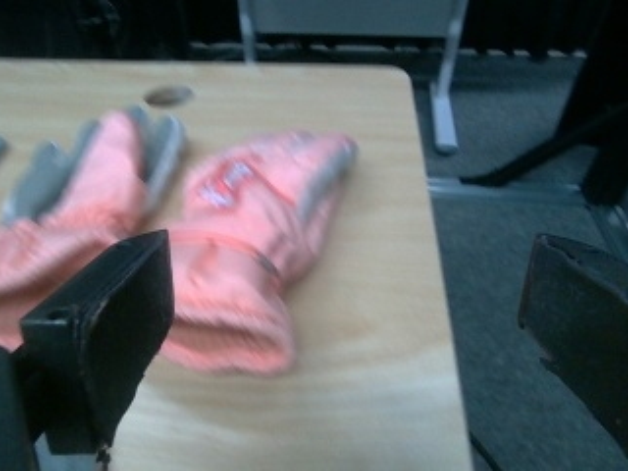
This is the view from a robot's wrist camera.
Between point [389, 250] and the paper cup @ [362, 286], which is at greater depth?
I'd need a view that shows the paper cup, and this one doesn't.
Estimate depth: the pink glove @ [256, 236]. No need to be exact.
Approximately 21 centimetres.
